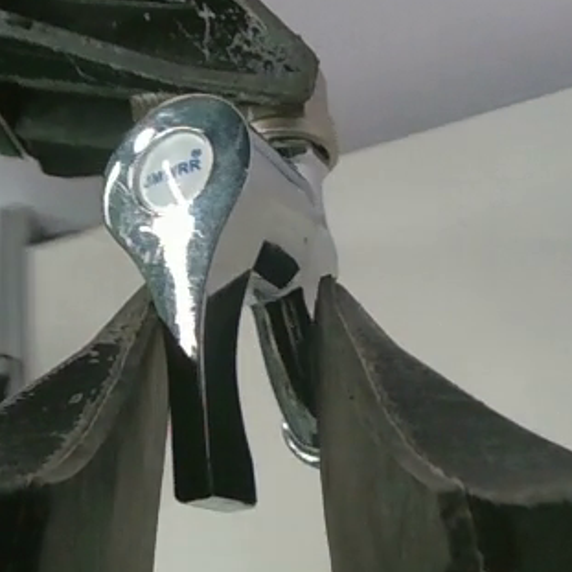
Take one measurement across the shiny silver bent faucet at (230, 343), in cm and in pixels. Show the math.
True size ≈ 6.5 cm
Edge pixels: (206, 96), (246, 506)
Size in the image = sqrt((246 - 206)^2 + (506 - 96)^2) = 412 px
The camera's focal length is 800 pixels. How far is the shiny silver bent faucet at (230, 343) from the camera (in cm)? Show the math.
Depth = focal length * true size / size in the image = 800 * 6.5 / 412 = 12.6 cm
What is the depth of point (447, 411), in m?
0.088
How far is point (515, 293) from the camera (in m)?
0.553
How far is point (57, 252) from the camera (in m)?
0.687
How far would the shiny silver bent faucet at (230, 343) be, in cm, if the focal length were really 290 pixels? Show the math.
Depth = focal length * true size / size in the image = 290 * 6.5 / 412 = 4.6 cm
